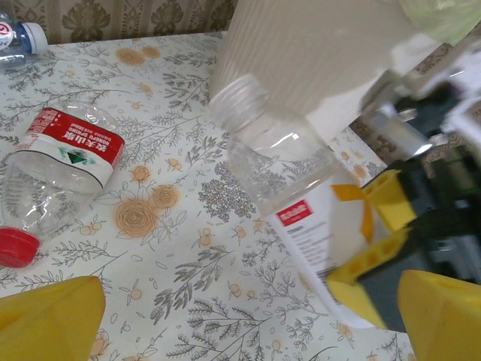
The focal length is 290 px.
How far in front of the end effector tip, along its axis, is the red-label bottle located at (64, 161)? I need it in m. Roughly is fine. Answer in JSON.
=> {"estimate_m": 0.17}
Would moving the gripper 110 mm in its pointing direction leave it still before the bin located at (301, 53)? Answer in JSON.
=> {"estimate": true}
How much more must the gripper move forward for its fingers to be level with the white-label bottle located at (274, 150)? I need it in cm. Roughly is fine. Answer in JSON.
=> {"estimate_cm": 9}
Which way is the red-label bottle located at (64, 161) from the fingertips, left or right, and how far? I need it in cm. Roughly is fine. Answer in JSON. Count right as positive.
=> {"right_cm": -16}
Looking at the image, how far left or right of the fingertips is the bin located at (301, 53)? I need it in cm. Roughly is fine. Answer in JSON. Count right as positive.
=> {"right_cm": 6}
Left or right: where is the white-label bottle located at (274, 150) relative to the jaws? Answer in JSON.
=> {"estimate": "right"}
